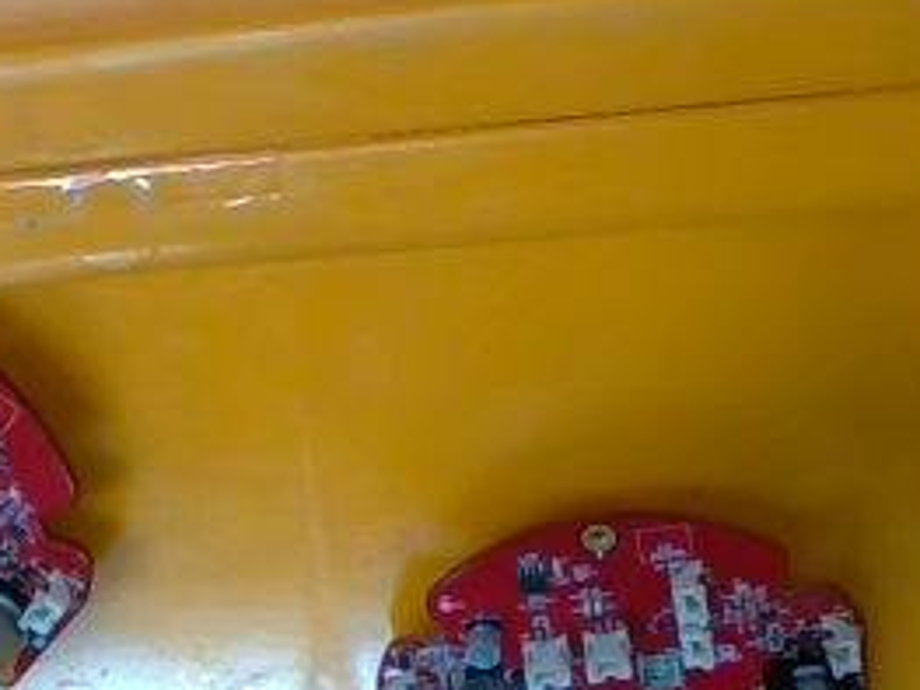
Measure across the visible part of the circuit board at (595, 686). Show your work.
Physical size: about 9.0 cm
Edge pixels: (379, 686), (865, 686)
Size in pixels = 865 - 379 = 486 px
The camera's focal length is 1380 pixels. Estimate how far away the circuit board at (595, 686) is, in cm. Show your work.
Distance from the camera = focal length * physical size / size in pixels = 1380 * 9.0 / 486 = 25.6 cm
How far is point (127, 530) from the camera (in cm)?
25.6
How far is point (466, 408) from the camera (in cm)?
24.9
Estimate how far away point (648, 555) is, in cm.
24.6
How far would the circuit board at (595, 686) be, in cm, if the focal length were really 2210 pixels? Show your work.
Distance from the camera = focal length * physical size / size in pixels = 2210 * 9.0 / 486 = 40.9 cm
